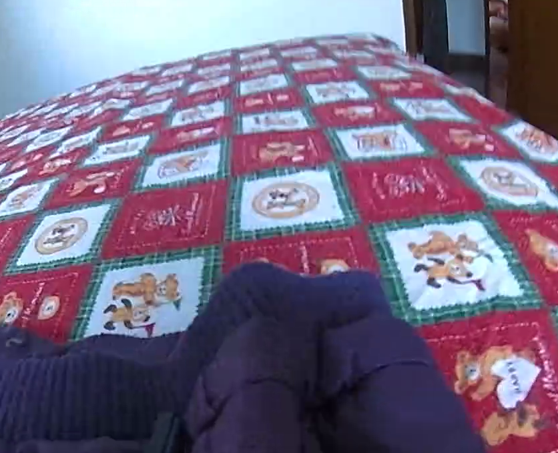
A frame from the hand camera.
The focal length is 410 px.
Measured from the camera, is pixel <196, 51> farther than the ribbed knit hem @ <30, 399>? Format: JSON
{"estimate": true}
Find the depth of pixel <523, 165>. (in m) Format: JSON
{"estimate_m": 0.350}
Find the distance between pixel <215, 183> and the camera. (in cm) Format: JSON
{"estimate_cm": 36.8}
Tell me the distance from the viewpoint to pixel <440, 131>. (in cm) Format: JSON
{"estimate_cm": 41.7}
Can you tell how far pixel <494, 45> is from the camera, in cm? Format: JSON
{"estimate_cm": 342.0}
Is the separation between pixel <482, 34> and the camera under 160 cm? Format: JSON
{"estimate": false}
